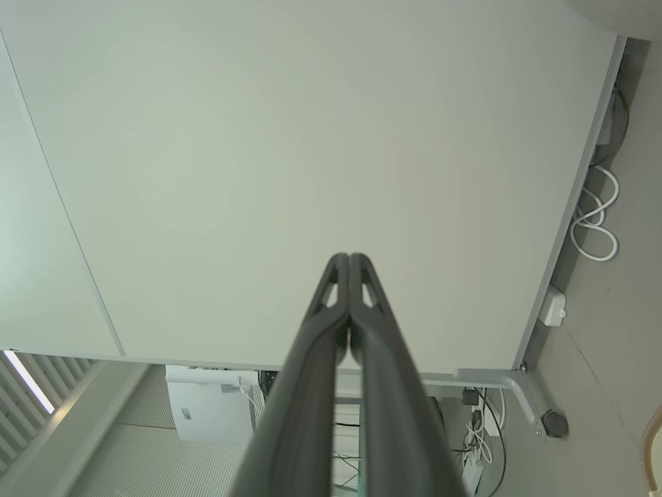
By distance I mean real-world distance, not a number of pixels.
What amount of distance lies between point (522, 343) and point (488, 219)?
0.406 meters

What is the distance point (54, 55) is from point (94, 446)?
301.9 centimetres

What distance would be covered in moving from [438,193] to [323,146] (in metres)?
0.259

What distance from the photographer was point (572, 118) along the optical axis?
0.601 metres

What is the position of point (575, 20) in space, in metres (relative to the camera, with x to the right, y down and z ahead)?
(0.411, -0.386, 0.520)

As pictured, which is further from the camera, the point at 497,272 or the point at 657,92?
the point at 497,272

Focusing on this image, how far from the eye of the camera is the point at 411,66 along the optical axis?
1.935 feet

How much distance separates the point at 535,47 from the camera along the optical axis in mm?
553

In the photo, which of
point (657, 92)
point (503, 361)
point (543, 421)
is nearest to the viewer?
point (657, 92)

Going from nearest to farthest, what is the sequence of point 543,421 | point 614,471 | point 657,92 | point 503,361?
1. point 657,92
2. point 614,471
3. point 543,421
4. point 503,361

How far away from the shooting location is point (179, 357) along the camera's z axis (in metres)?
1.022

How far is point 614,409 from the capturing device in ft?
2.041

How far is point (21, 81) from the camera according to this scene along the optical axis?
2.151 feet

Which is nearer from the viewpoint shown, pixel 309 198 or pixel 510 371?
pixel 309 198

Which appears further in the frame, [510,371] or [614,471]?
[510,371]

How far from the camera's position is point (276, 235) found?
788 mm

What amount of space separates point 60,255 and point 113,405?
2548 mm

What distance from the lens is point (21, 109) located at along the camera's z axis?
2.252ft

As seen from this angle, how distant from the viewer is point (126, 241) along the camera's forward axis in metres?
0.829

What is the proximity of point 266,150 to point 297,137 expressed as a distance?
0.230ft

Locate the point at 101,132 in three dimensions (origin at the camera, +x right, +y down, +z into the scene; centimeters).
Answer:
(-46.8, -23.7, 69.8)

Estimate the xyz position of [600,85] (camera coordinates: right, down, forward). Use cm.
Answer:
(49.3, -30.0, 56.8)

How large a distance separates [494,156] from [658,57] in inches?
12.49
